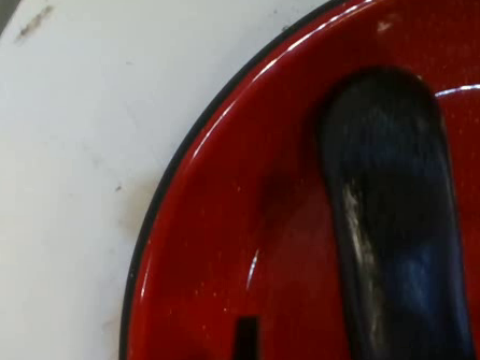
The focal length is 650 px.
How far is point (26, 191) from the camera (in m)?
0.249
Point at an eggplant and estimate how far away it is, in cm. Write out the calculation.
Position in the image: (396, 261)
Edges: (339, 268), (462, 248)
Size in the image = √((462 − 339)² + (268 − 248)²) = 125 px
Actual size ≈ 3.7 cm
Distance from the camera = focal length × actual size / size in the image = 650 × 3.7 / 125 = 19.2 cm
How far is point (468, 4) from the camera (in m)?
0.202
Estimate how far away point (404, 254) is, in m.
0.192
